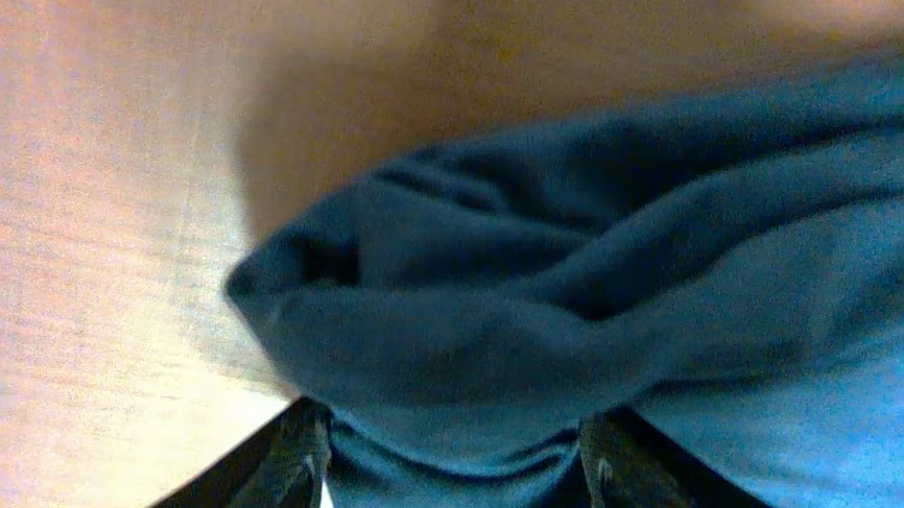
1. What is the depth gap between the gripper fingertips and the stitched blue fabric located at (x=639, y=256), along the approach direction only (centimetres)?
That'd be 1.2 centimetres.
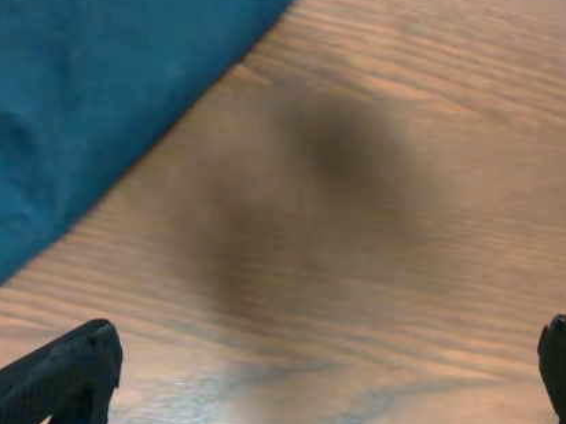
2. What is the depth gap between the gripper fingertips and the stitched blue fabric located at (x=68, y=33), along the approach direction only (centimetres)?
That'd be 21.6 centimetres.
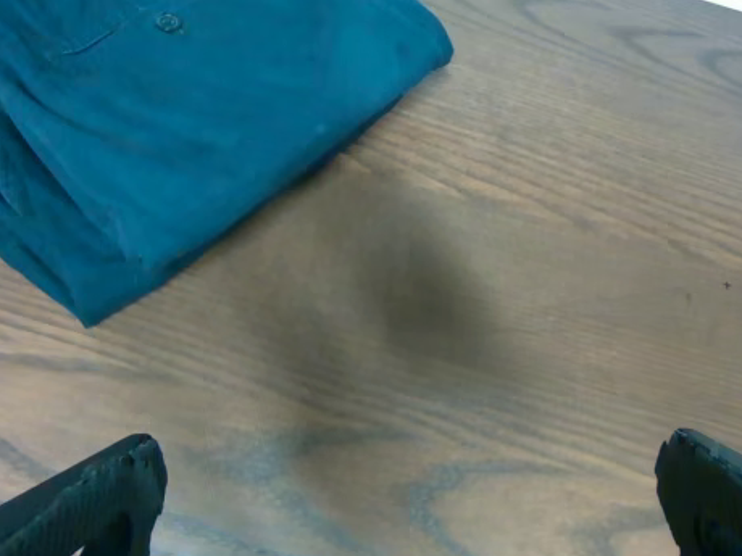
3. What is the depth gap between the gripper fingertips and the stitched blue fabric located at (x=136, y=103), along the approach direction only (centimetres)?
That'd be 23.7 centimetres.
